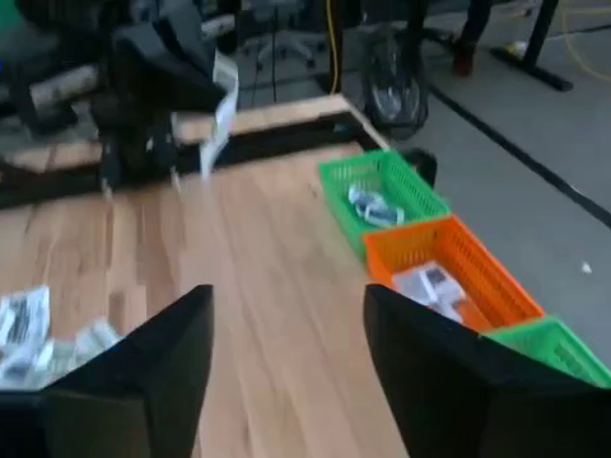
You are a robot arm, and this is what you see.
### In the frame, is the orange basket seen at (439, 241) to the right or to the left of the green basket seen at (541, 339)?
left

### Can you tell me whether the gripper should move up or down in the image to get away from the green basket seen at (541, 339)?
up

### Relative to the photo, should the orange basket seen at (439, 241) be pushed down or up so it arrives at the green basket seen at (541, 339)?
down

